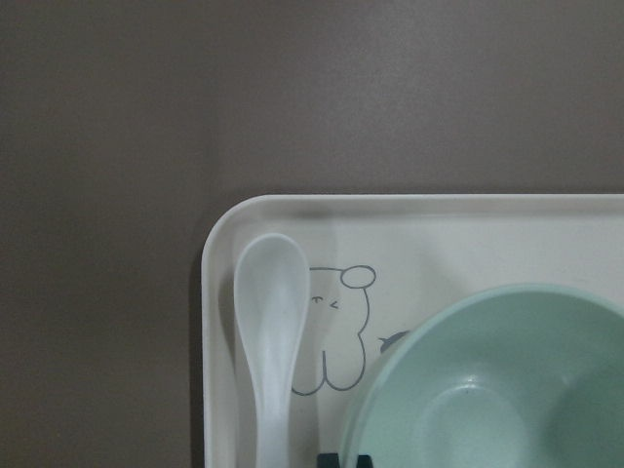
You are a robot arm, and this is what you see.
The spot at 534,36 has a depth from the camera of 287mm.
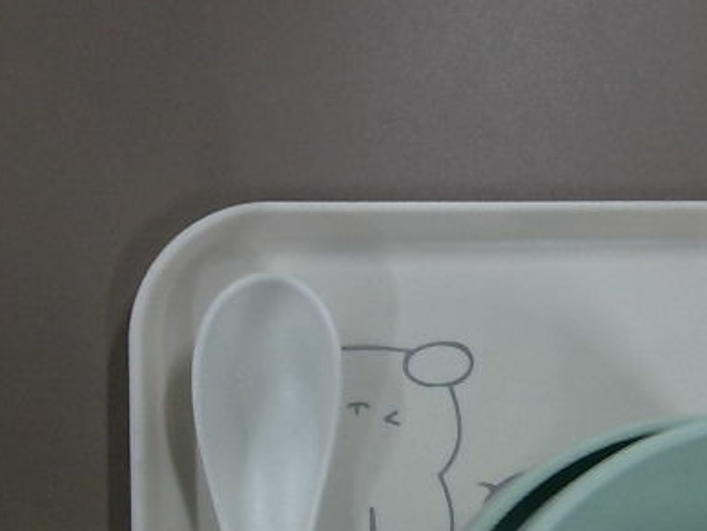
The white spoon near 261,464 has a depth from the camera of 202mm.
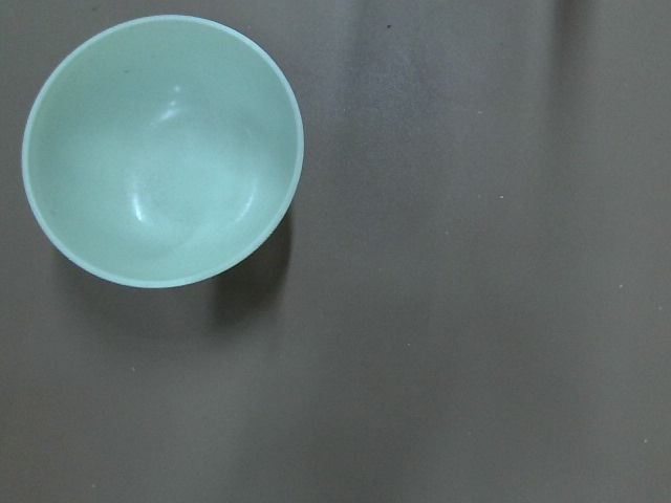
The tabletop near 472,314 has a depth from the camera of 272mm.
